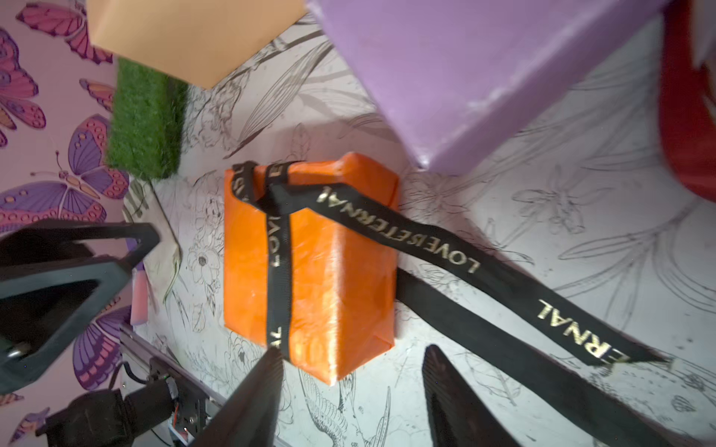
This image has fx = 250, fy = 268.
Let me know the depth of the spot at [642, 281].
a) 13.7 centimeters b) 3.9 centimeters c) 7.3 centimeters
a) 13.7 centimeters
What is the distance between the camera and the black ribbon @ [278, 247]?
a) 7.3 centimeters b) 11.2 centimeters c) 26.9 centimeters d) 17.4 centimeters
d) 17.4 centimeters
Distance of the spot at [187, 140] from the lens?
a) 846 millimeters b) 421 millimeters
b) 421 millimeters
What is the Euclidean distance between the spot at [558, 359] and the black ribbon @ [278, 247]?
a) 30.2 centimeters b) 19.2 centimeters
b) 19.2 centimeters
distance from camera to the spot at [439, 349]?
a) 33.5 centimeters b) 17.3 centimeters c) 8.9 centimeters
c) 8.9 centimeters
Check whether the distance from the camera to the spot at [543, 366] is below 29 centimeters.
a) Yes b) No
a) Yes
